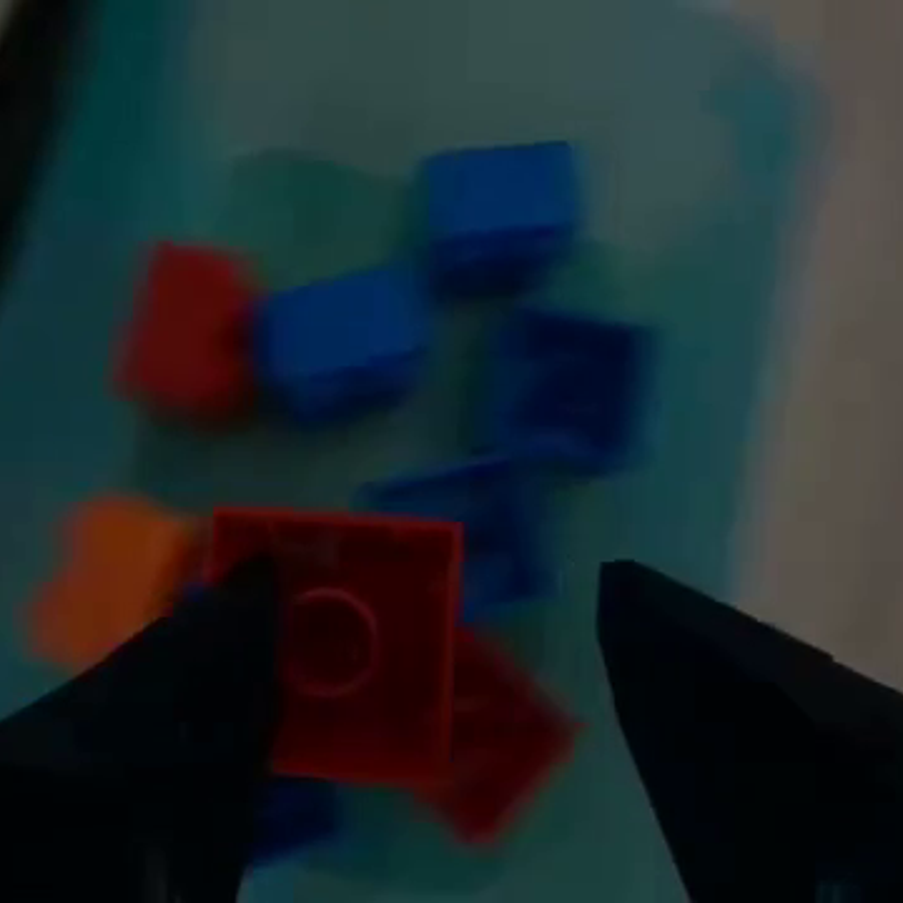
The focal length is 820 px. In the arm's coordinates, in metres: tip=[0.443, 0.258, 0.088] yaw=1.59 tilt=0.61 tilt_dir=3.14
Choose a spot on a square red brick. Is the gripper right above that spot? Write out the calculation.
Square red brick: at (332, 635)
Where the gripper would land: (454, 600)
Error right in the image ≈ -0.016 m
Error up in the image ≈ -0.005 m
Image right, in the arm's axes = (cos(yaw), sin(yaw)) = (cos(1.59), sin(1.59)) = (-0.019, 1.000)
Image up, in the arm's axes = (-sin(yaw), cos(yaw)) = (-1.000, -0.019)
Move = error right × image right + error up × image up = -0.016 × (-0.019, 1.000) + (-0.005) × (-1.000, -0.019) = (0.005, -0.016) m
New position = tip + move = (0.443, 0.258) + (0.005, -0.016) = (0.448, 0.242) m
Length of the move = √(0.005² + (-0.016)²) = 0.017 m
Lined up (within 0.02 m)? 0.017 < 0.02, so yes
